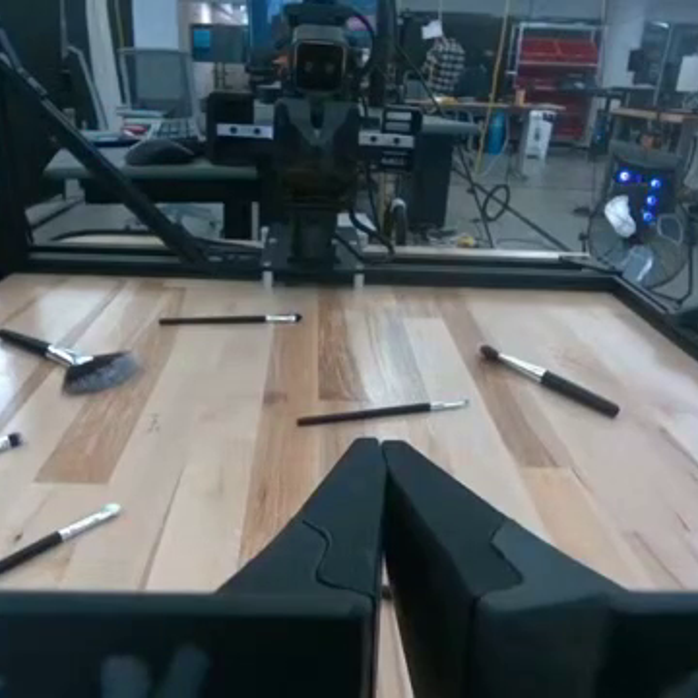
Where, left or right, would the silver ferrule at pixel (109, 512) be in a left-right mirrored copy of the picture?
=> right
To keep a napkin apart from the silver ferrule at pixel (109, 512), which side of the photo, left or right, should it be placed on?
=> right
